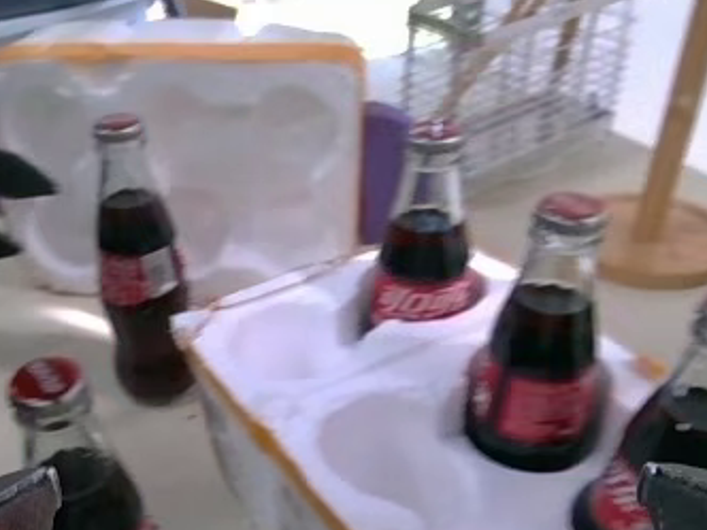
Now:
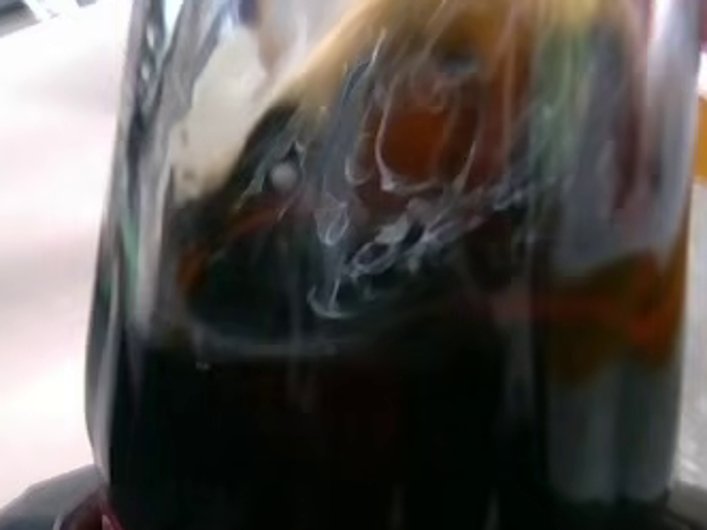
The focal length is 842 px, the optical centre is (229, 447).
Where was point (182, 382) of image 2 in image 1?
[68, 504]
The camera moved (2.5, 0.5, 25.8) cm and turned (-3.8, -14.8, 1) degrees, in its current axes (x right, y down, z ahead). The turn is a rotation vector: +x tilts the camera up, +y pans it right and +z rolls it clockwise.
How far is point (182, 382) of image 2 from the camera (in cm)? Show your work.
Same point in image 1: (68, 504)
Lens distortion: small
Without the rotation = (68, 504) rotated by (3.8, 14.8, -1) degrees = (288, 448)
Shift in x = 288 - 182 = 106 px
Pixels from centre = 288 - 229 = 59 px
Depth = (focal length * move right - pixels from centre * move ahead) / shift = (842 * 2.5 - 59 * 25.8) / 106 = (2105 - 1522.2) / 106 = 582.8 / 106 = 5.5 cm
